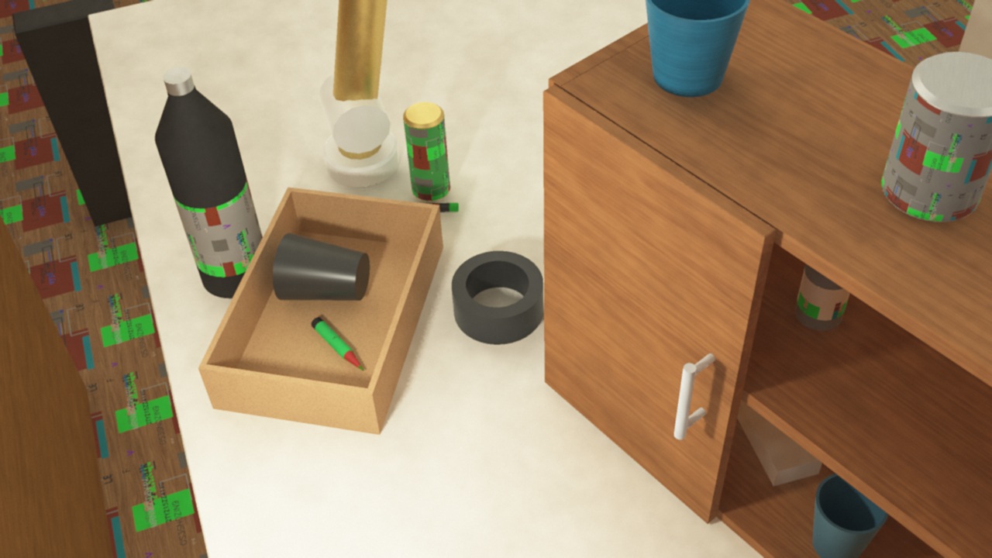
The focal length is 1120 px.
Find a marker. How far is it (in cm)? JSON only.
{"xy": [335, 342], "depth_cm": 132.3}
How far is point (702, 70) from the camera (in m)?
0.944
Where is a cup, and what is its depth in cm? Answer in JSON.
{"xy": [846, 516], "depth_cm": 112.1}
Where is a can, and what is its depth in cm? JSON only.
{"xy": [427, 151], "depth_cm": 144.0}
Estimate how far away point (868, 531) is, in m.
1.043
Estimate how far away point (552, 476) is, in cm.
120.6
